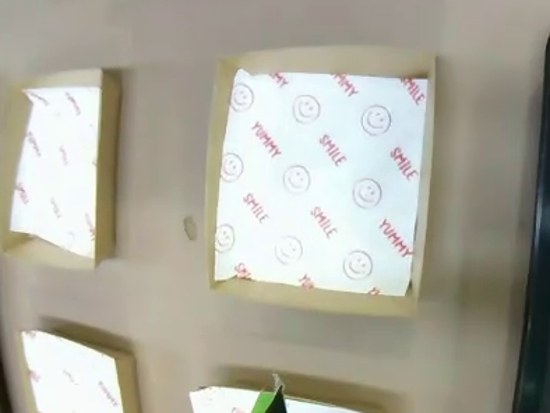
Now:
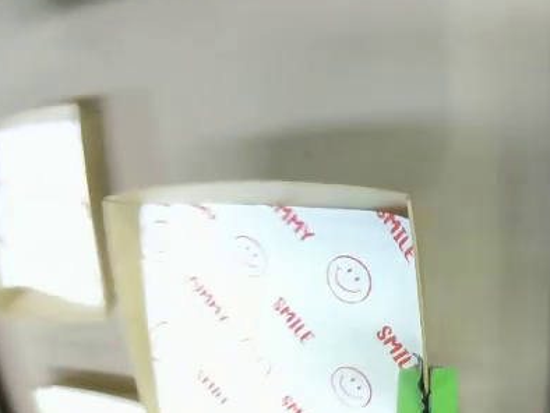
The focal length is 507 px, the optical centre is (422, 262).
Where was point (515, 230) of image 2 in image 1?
[478, 228]
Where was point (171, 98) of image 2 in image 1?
[184, 75]
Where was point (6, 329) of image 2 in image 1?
[9, 273]
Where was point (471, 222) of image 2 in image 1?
[435, 215]
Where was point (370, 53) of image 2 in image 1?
[360, 49]
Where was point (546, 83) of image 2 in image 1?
[520, 87]
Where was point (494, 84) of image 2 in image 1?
[470, 85]
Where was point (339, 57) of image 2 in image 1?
[332, 51]
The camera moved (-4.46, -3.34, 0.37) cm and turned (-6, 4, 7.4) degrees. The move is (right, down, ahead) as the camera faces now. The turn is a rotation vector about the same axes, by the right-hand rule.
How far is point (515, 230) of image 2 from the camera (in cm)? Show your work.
Same point in image 1: (478, 228)
Lens distortion: small
With the camera's turn undone = (478, 228) rotated by (6, -4, -7.4) degrees = (435, 170)
Shift in x = 435 - 515 = -80 px
Pixels from centre = 435 - 422 = 13 px
Depth = (focal length * move right - pixels from centre * move ahead) / shift = (507 * (-4.46) - 13 * 0.37) / (-80) = (-2261.22 - 4.81) / (-80) = -2266.03 / (-80) = 28.3 cm
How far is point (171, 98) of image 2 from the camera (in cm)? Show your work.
Same point in image 1: (184, 75)
Lens distortion: too large to triangulate
Depth by eye ≈ 26.8 cm
